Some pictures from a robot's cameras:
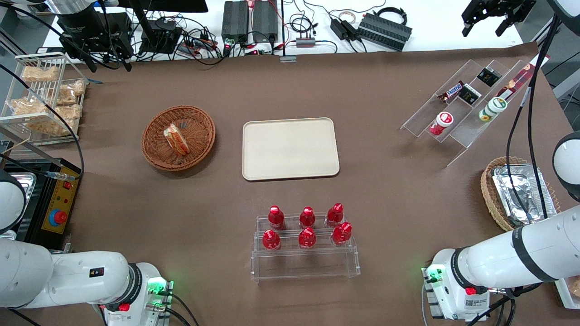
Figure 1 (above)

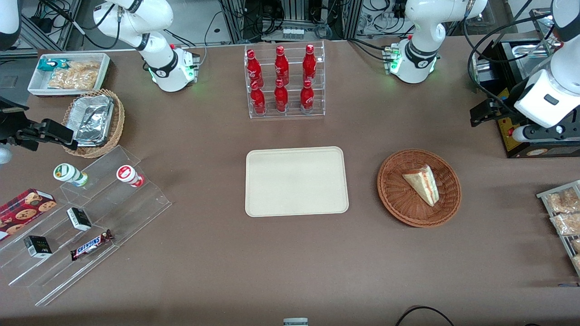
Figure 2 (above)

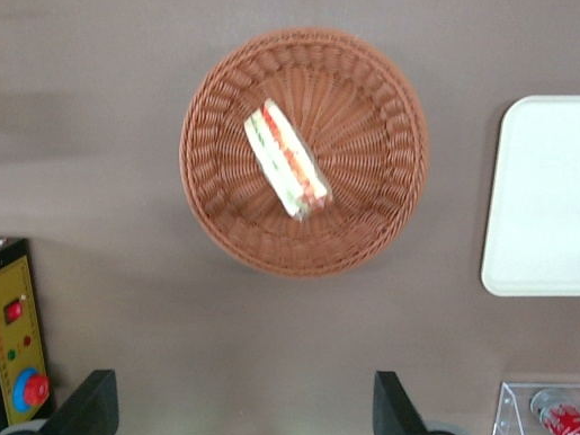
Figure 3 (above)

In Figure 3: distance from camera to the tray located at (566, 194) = 0.582 m
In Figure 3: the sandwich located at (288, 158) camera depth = 0.482 m
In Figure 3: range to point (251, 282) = 0.618 m
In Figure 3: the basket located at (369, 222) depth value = 0.567 m
